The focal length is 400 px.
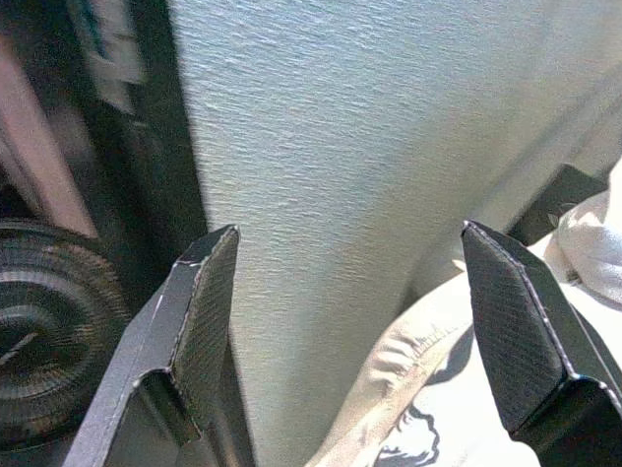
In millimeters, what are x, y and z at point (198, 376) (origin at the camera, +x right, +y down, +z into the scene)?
(-21, 27, 75)

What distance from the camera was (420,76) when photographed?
0.992 feet

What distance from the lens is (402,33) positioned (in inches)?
10.27

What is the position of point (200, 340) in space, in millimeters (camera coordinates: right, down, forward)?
(-21, 21, 77)

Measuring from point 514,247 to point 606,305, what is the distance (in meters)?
0.132

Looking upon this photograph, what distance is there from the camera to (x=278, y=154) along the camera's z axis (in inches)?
9.83

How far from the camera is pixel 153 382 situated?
66 millimetres

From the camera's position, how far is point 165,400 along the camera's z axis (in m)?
0.068

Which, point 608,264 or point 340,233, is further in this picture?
point 340,233

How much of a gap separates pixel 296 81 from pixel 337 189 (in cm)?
10.8

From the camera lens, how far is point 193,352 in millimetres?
74

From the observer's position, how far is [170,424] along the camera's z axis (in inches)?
2.75

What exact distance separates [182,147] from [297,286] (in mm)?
180

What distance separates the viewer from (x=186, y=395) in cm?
7.0

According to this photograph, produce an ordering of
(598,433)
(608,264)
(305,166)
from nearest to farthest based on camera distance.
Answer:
(598,433), (608,264), (305,166)

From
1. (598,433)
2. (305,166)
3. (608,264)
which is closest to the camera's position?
(598,433)

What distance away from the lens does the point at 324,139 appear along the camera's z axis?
0.884 feet

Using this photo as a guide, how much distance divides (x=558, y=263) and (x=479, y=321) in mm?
138

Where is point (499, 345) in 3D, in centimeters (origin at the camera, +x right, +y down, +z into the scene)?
(4.1, 2.4, 8.6)

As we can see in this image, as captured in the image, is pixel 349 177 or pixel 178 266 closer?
pixel 178 266

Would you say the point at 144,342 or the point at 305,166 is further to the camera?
the point at 305,166

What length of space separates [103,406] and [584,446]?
0.077 m
